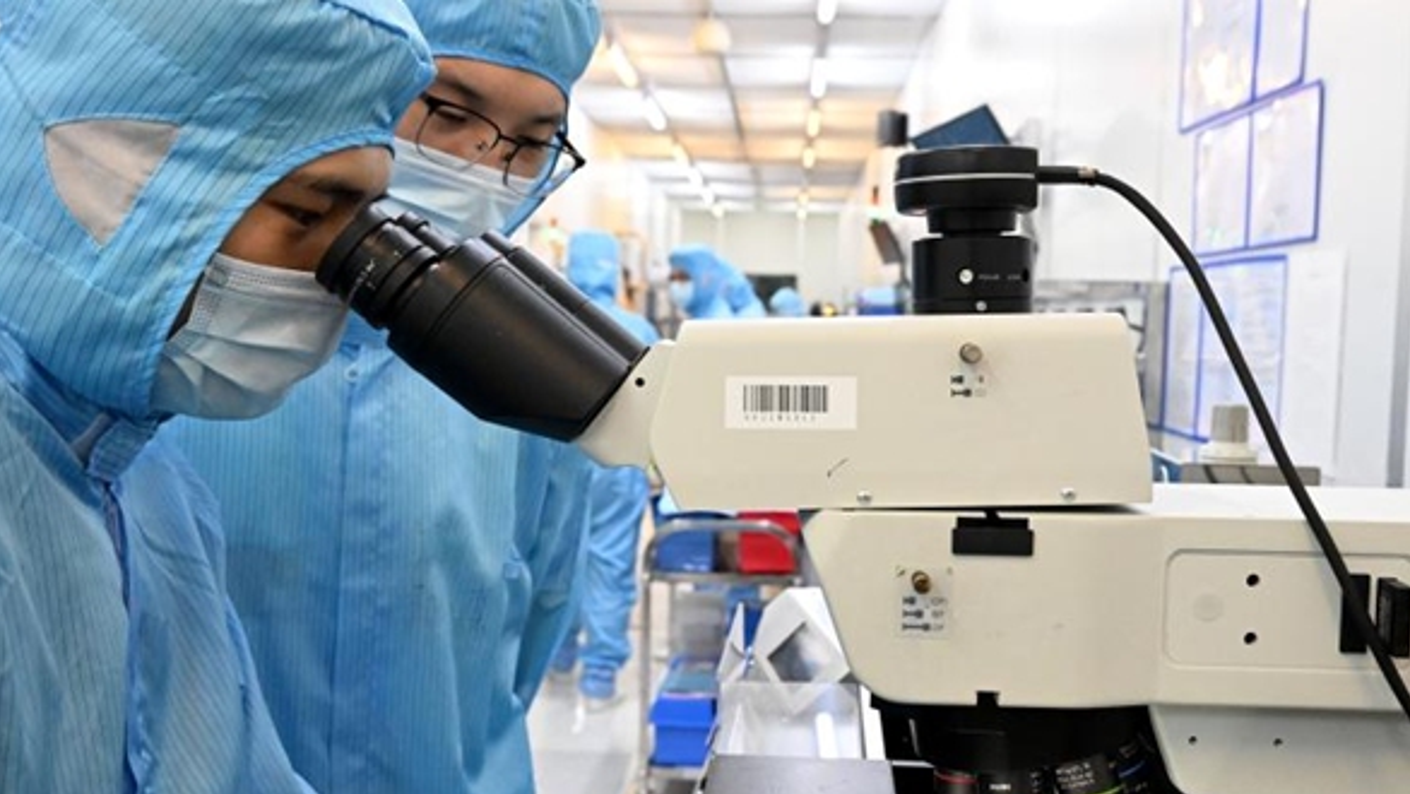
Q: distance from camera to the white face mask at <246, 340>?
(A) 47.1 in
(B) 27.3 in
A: A
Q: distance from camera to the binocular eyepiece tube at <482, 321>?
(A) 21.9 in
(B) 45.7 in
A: B
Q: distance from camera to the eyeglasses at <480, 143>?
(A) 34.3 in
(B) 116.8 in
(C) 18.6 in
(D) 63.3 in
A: D
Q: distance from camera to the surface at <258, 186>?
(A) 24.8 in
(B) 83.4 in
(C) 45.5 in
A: C
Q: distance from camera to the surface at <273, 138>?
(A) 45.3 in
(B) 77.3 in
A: A
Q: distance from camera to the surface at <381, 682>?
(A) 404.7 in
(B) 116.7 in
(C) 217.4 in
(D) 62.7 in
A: D
